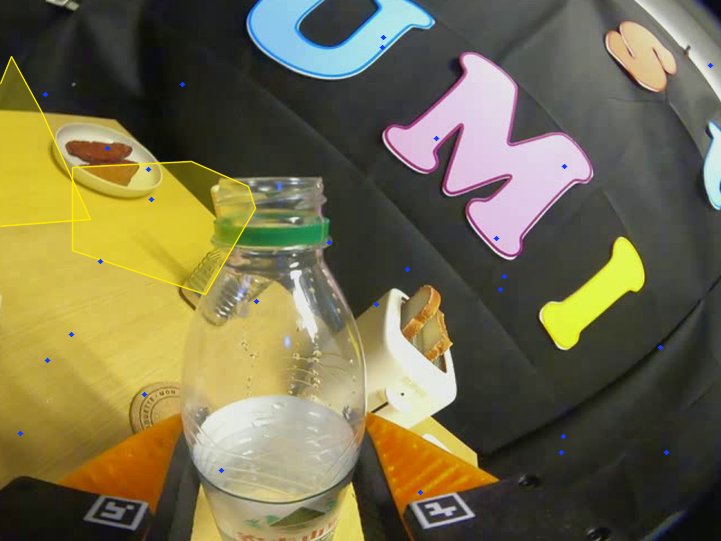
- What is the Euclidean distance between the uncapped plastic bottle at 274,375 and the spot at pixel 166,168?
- ~71.2 centimetres
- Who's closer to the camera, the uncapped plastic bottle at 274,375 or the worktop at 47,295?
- the uncapped plastic bottle
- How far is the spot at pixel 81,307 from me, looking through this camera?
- ~29.7 centimetres
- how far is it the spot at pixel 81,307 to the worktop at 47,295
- ~4.2 centimetres
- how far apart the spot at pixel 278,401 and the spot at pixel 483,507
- ~6.4 centimetres
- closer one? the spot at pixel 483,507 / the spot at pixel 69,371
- the spot at pixel 483,507
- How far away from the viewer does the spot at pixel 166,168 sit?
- ~63.6 centimetres
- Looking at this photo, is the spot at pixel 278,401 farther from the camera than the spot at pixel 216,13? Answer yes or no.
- no
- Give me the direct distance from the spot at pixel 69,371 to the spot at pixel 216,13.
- ~77.6 centimetres
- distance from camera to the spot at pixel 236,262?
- ~8.9 centimetres
